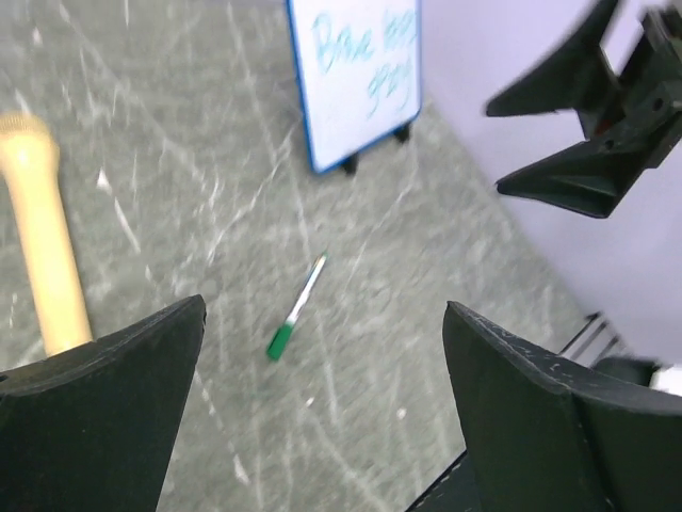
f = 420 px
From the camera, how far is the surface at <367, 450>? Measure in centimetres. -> 40.7cm
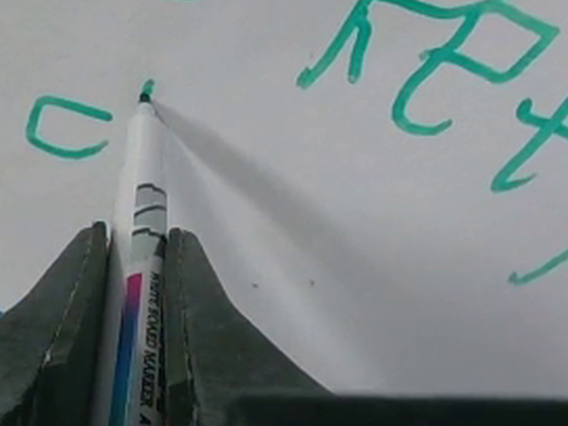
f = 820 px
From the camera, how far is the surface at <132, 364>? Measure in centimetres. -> 10.7cm
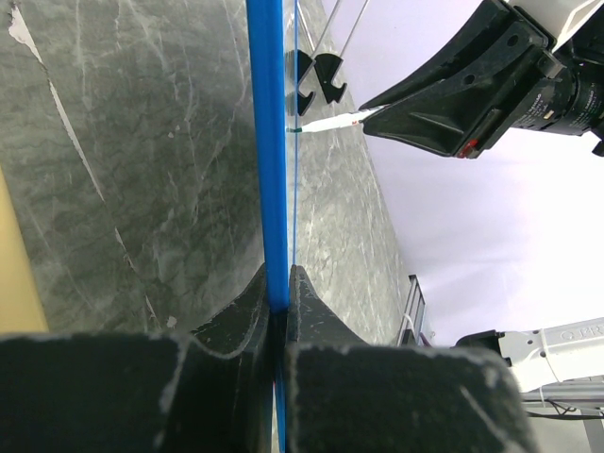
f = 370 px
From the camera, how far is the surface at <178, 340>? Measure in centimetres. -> 3.5cm
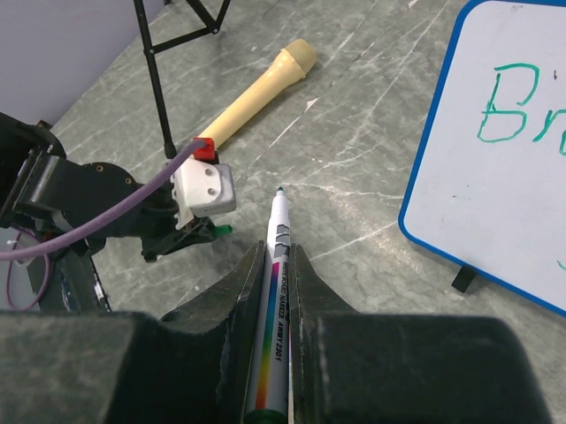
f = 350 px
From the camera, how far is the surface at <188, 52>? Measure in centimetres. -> 65.6cm
